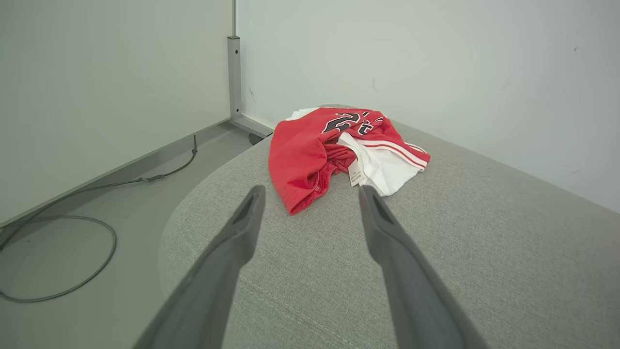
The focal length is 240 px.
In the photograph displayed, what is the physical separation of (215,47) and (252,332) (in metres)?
0.795

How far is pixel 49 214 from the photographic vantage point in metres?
0.617

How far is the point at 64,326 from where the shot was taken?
43.6 centimetres

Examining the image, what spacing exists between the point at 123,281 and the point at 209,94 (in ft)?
1.947

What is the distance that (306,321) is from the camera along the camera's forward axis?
0.705 feet

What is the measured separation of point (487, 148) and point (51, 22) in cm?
100.8

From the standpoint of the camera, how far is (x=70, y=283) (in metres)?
0.502

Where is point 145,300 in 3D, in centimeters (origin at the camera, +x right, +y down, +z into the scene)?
(-35.1, 28.5, 49.5)

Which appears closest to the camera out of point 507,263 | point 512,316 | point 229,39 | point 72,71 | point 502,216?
point 512,316

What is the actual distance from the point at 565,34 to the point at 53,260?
4.070ft

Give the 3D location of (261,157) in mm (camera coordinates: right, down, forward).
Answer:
(-74, -16, 370)

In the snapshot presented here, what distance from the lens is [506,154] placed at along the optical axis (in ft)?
1.964

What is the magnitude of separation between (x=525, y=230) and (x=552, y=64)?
0.426 metres

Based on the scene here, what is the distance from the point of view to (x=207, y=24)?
691mm

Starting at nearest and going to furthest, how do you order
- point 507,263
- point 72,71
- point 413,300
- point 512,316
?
point 413,300 → point 512,316 → point 507,263 → point 72,71

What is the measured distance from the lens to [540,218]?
321 mm

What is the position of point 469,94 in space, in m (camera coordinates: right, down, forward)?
(0.398, -0.181, 0.579)

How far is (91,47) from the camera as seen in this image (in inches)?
19.32

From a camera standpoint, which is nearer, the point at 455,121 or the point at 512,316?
the point at 512,316

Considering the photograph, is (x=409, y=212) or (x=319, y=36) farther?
(x=319, y=36)

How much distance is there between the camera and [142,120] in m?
0.660

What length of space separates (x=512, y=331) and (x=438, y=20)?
611 millimetres
